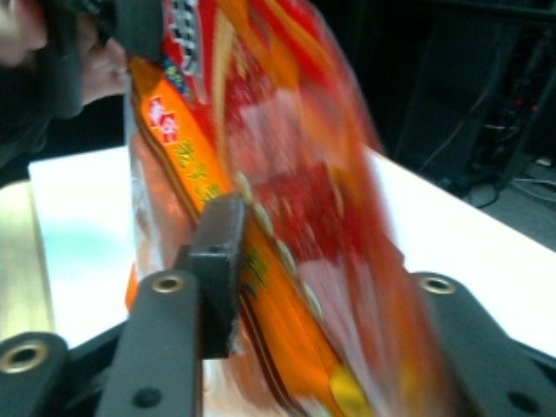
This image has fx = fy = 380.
Operator: what's the gap in depth from pixel [496, 270] to pixel [496, 56]
Robot: Around 90.9 centimeters
Operator: Of pixel [247, 167] and pixel [522, 301], which sits deeper in the scene?
Robot: Pixel [522, 301]
Operator: Measure the straight-line distance from pixel [442, 223] to pixel [496, 270].
Robot: Around 8.6 centimeters
Operator: Tell me how far into the scene pixel [447, 139] sits, measured from the camera.
Robot: Around 156.9 centimeters
Operator: What's the camera's distance to pixel [442, 223]?
Robot: Around 49.1 centimeters
Operator: Now find how far pixel [468, 134] is from pixel [247, 167].
Robot: Around 164.9 centimeters
Operator: How far from the camera would you say pixel [468, 134] is?
Robot: Around 154.8 centimeters
